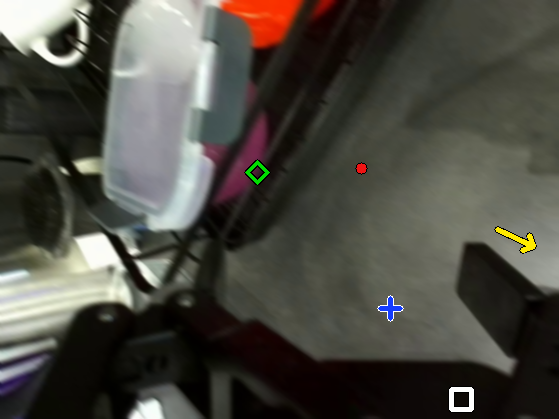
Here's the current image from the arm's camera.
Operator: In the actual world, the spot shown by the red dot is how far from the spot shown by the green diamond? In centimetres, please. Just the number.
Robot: 8.0
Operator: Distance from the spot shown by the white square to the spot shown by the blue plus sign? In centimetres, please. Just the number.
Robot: 22.7
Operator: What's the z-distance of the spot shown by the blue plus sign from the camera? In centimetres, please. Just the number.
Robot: 30.5
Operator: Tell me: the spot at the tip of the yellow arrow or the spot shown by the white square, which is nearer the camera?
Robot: spot shown by the white square
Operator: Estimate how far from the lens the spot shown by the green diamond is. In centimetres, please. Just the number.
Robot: 28.0
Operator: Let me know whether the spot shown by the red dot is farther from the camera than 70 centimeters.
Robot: no
